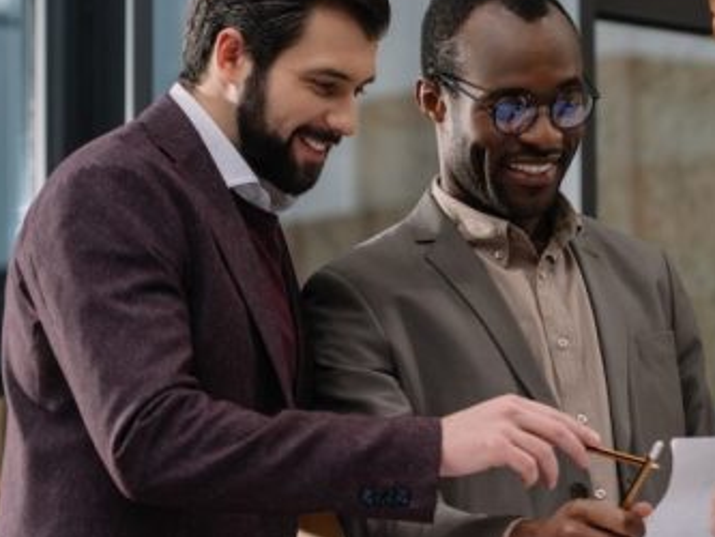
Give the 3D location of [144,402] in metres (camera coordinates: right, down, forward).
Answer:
(-0.16, 0.10, 2.00)

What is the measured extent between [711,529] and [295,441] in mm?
332

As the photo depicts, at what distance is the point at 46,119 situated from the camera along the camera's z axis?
427 centimetres

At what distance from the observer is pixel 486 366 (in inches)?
94.3

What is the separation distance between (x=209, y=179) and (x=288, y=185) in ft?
0.35

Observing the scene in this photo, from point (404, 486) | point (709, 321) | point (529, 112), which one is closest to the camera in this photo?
point (404, 486)

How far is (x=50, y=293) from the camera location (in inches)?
82.7

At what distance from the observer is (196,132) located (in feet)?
7.43

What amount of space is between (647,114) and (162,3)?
1.12m

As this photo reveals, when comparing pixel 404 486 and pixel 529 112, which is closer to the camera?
pixel 404 486

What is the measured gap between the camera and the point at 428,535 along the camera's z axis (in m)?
2.23

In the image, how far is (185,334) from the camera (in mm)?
2079

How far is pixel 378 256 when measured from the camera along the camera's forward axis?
2440 millimetres

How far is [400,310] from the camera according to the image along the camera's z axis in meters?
2.40

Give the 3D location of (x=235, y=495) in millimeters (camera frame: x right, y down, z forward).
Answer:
(-95, 175, 2010)

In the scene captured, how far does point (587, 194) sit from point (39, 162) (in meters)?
1.00

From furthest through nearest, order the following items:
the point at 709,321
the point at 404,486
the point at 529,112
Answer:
the point at 709,321 > the point at 529,112 > the point at 404,486

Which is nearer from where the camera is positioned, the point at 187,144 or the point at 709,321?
the point at 187,144

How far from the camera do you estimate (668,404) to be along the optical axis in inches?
97.8

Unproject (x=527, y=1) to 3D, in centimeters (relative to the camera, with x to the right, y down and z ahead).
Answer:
(16, -26, 250)

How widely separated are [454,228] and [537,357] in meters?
0.15

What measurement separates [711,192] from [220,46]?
2938 mm

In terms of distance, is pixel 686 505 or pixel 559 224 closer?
pixel 686 505
